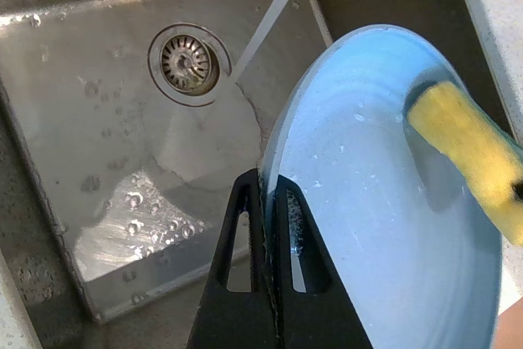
- Width of the drain strainer at 188,56 please.
- 10.1 cm.
- Estimate the true distance between the grey-blue plate at 412,237 and the drain strainer at 188,56.
- 39.1 cm.
